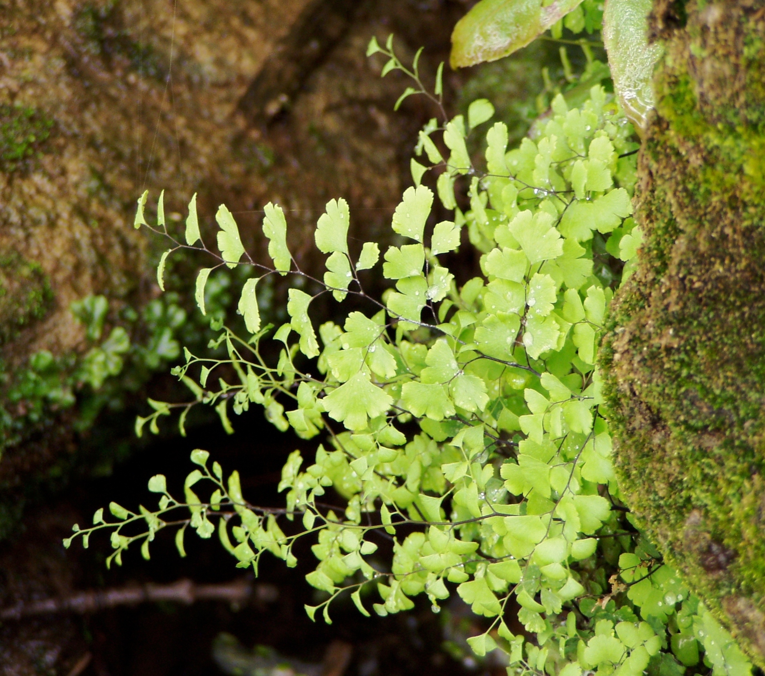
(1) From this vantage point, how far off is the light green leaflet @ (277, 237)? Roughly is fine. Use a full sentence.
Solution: The picture puts the light green leaflet @ (277, 237) at a depth of 157mm.
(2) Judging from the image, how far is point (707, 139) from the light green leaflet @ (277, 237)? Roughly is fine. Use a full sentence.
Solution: Measured point to point, point (707, 139) and the light green leaflet @ (277, 237) are 82mm apart.
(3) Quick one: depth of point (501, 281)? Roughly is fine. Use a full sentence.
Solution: From the lens, point (501, 281) is about 153mm away.
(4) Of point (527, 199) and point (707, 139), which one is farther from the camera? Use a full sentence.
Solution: Between point (707, 139) and point (527, 199), the object deeper in the scene is point (527, 199).
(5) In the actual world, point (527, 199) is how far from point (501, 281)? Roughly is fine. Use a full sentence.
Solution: The distance from point (527, 199) to point (501, 281) is 40mm.
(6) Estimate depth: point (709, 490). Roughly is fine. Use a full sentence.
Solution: In this image, the depth of point (709, 490) is roughly 130mm.
